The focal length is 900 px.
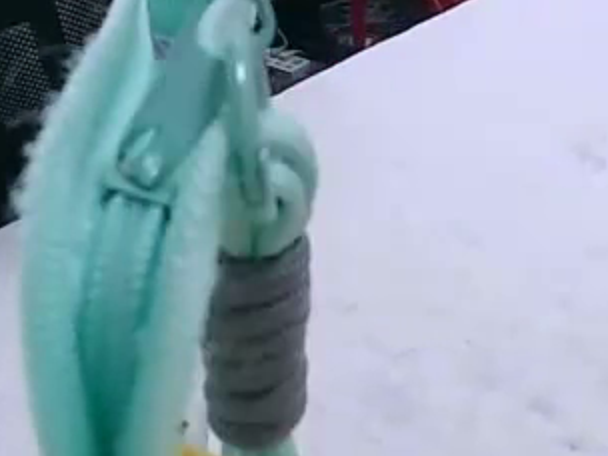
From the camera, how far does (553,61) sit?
0.552 metres

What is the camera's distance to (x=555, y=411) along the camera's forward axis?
333 mm

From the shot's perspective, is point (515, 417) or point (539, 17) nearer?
point (515, 417)

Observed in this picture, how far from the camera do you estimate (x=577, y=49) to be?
55.9 centimetres

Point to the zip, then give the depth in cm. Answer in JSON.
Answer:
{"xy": [103, 307], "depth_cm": 10.1}

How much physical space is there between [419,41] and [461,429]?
1.100 feet

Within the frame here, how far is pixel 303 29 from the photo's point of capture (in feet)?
7.164

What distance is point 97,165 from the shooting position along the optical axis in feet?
0.348

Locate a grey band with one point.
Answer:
(259,333)

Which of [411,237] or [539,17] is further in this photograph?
[539,17]

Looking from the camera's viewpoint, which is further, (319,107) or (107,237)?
(319,107)

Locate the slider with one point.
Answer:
[203, 43]

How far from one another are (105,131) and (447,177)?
37.4 centimetres

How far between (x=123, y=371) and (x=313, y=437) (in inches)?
9.68

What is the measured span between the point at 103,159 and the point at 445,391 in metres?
0.264

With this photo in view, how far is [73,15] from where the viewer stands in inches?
22.85

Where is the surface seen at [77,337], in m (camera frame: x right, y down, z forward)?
(-0.026, 0.012, 0.100)

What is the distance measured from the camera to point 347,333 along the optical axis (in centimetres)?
38.3

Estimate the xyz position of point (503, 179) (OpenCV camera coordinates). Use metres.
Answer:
(0.097, -0.024, 0.460)

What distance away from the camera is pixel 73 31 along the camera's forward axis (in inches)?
23.01
